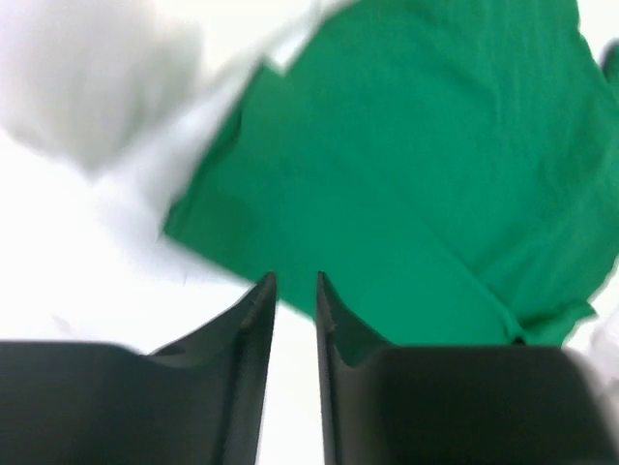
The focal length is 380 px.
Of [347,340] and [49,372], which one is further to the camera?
[347,340]

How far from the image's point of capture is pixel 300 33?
0.21 meters

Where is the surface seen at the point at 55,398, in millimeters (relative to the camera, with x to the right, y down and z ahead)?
(-21, 13, 31)

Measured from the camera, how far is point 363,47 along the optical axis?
227mm

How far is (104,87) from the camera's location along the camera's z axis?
0.17 metres

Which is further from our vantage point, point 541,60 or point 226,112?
point 541,60

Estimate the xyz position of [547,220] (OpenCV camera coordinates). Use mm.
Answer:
(248, -16, 391)

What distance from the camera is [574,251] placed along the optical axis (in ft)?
1.48

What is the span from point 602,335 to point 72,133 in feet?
2.42

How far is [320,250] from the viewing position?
10.43 inches

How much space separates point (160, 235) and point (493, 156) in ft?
0.89

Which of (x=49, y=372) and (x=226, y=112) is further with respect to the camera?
(x=226, y=112)

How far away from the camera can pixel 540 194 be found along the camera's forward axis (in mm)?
368

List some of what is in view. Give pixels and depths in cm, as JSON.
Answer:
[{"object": "green t-shirt", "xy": [416, 165], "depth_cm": 28.1}, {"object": "blurred pale mass", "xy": [87, 87], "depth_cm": 16.9}]

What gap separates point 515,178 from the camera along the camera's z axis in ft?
1.12

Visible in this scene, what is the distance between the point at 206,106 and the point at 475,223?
0.25 meters

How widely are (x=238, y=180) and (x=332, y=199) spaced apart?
0.07 meters

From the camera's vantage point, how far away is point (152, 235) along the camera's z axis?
207 millimetres
